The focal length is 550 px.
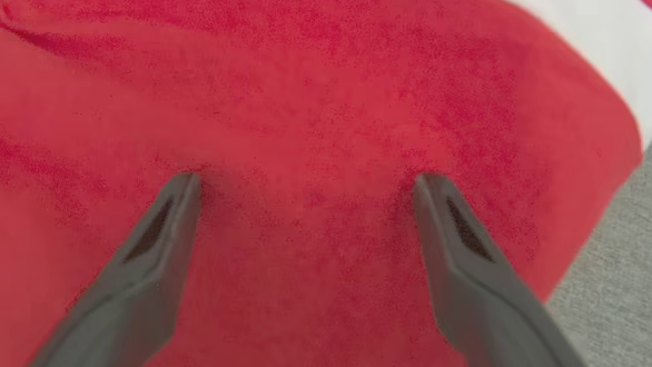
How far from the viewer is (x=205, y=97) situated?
0.117 metres

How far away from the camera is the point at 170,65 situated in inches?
4.56

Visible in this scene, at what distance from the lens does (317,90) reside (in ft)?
0.396

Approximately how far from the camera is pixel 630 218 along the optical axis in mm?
201

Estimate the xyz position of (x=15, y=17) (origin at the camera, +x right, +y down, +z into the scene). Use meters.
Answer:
(-0.067, -0.036, 0.111)

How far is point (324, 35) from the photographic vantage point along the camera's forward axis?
0.398ft

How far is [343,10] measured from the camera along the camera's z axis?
121 millimetres

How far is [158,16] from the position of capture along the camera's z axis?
11.6cm

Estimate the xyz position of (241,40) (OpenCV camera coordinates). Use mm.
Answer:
(-19, -32, 118)

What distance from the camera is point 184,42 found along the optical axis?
0.116m

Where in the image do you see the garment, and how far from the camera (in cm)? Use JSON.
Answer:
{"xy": [303, 27], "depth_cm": 12.1}
